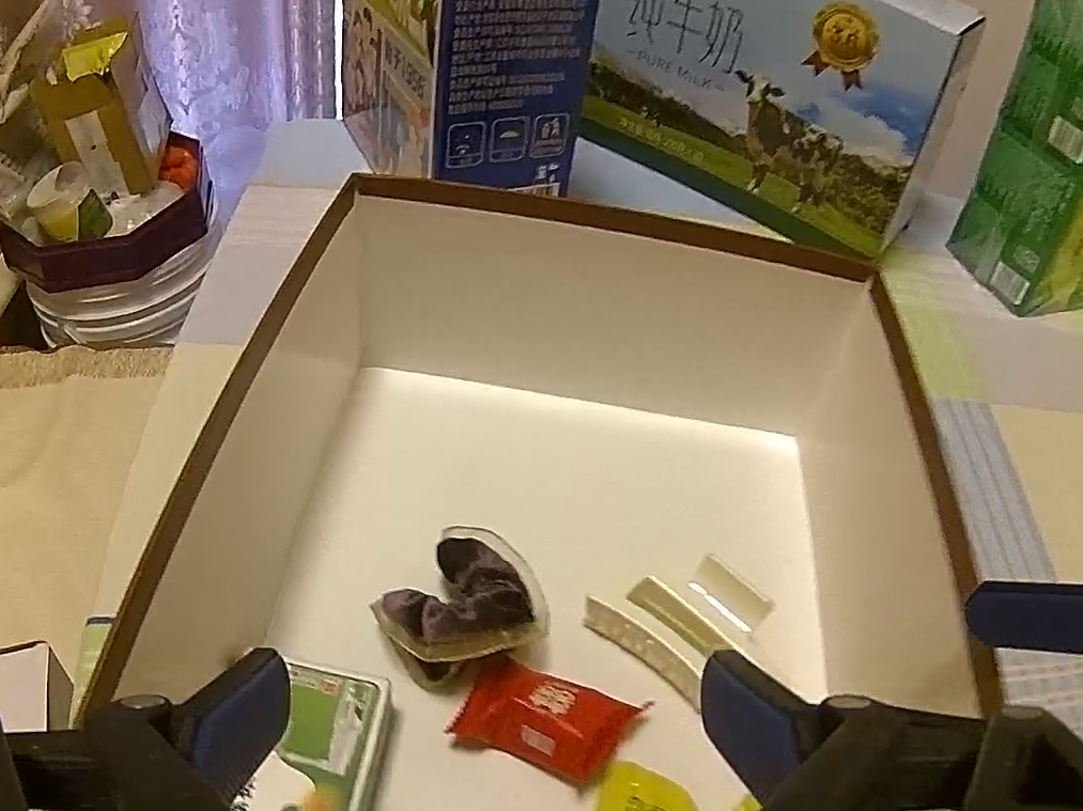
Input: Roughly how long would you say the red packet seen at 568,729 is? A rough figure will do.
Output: Estimated 6 cm.
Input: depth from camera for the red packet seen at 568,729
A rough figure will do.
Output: Looks like 27 cm.
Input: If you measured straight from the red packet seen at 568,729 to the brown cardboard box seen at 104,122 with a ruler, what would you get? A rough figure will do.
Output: About 89 cm, straight-line.
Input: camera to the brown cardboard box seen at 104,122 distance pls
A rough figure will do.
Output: About 81 cm.
